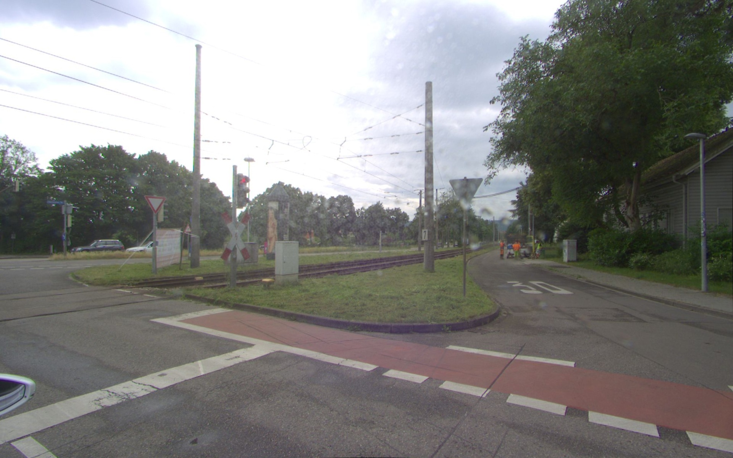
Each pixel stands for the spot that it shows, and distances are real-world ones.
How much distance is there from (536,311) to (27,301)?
12.4 meters

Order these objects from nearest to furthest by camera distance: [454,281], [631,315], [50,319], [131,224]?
[50,319] → [631,315] → [454,281] → [131,224]

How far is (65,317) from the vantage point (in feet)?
23.7

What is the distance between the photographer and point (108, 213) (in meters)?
52.4

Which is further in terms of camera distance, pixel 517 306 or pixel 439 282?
pixel 439 282

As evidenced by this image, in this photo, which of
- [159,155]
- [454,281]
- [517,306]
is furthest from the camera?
[159,155]

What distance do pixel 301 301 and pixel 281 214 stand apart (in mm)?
18078

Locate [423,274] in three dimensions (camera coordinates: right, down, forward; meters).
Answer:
(2.45, 1.63, 16.37)

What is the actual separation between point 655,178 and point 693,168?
146 inches

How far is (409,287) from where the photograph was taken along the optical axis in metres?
11.4

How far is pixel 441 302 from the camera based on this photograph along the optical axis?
843cm

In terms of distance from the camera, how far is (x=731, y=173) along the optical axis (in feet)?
57.8

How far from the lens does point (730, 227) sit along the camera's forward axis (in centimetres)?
1419

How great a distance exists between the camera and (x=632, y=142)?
60.5 feet

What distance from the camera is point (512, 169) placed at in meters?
24.4

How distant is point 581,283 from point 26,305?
17.4 metres

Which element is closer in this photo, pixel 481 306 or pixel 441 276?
pixel 481 306

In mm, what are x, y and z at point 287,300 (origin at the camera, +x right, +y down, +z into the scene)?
(-1805, 1412, 8520)

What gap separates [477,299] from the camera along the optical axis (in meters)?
8.97

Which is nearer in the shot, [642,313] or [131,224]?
[642,313]

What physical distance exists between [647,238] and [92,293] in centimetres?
2366

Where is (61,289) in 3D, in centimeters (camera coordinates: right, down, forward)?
(-943, 160, 1157)

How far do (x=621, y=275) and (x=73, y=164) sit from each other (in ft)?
191
